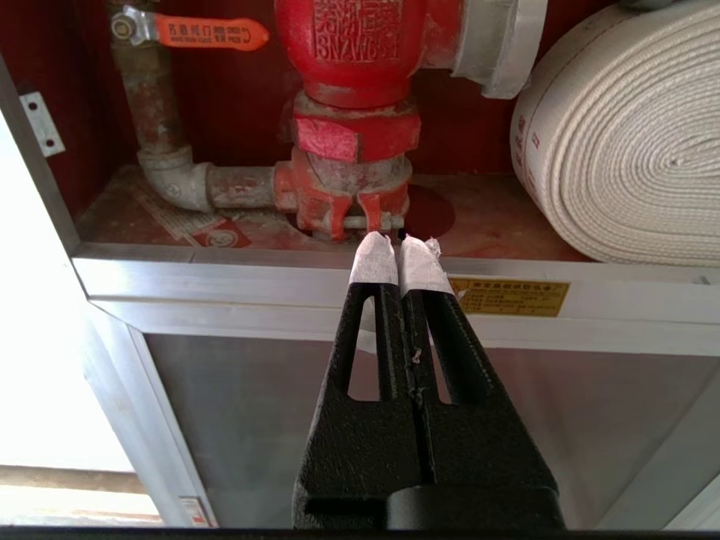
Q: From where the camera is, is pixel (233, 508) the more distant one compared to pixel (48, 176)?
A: Yes.
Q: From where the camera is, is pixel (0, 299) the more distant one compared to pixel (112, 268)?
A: Yes.
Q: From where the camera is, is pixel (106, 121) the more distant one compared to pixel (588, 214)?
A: Yes.
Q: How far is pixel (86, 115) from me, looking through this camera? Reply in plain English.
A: The camera is 39.4 centimeters from pixel (86, 115).
